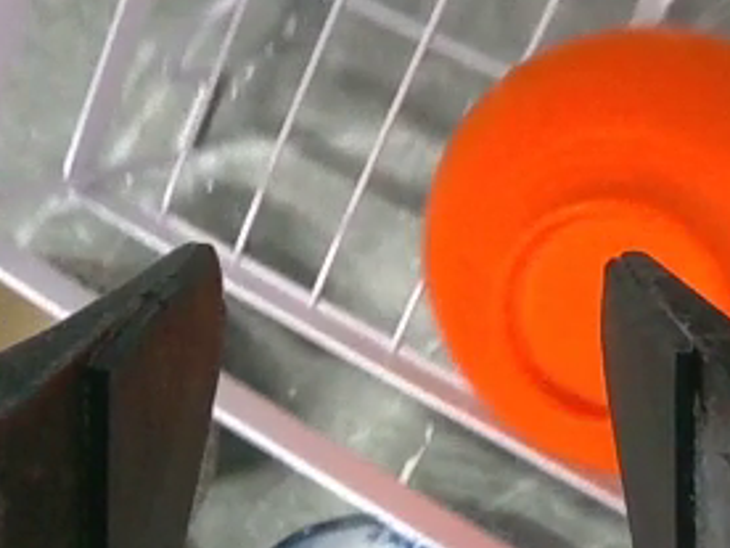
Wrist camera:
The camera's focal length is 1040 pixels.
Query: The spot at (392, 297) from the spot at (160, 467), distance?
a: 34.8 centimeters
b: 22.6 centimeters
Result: b
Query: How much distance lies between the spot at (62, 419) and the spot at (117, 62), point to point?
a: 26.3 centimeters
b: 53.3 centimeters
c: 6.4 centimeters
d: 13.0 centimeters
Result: a
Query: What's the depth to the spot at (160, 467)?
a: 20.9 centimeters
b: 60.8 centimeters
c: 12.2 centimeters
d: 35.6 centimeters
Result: c
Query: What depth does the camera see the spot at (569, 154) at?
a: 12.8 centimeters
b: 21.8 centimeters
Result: b
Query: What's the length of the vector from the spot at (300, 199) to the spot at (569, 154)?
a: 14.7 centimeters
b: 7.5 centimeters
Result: a
